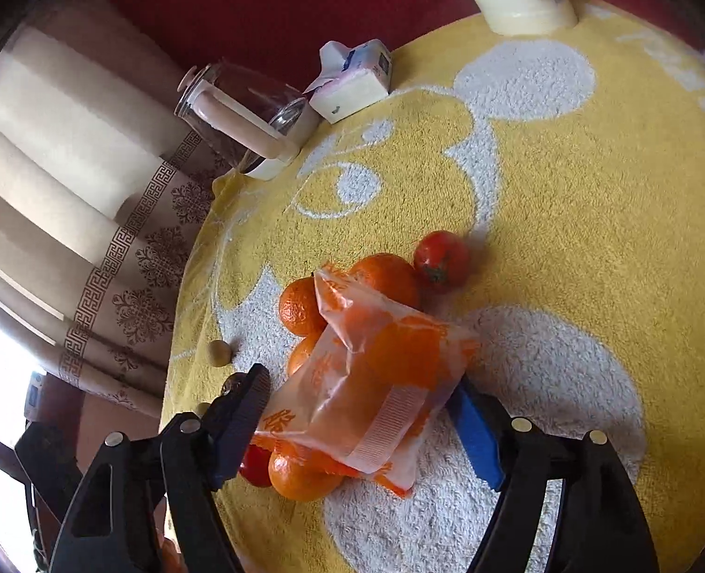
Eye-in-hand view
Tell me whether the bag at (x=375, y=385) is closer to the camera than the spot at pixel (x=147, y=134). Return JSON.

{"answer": true}

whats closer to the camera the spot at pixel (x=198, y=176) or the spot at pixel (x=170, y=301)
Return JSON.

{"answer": "spot at pixel (x=170, y=301)"}

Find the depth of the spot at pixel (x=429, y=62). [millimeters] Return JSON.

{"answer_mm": 255}

